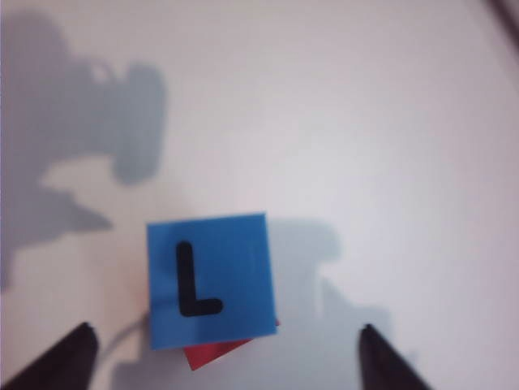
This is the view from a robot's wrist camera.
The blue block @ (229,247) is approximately 4.7 centimetres in width.
